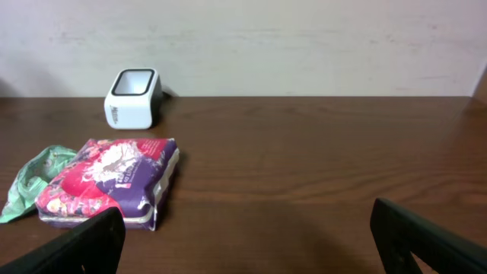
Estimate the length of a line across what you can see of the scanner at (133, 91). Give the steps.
Actual size ≈ 12.5 cm
Edges: (133, 68), (133, 129)
Size in pixels = 129 - 68 = 61 px
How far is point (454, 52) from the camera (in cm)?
54.6
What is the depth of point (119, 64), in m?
0.56
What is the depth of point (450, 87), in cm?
58.8
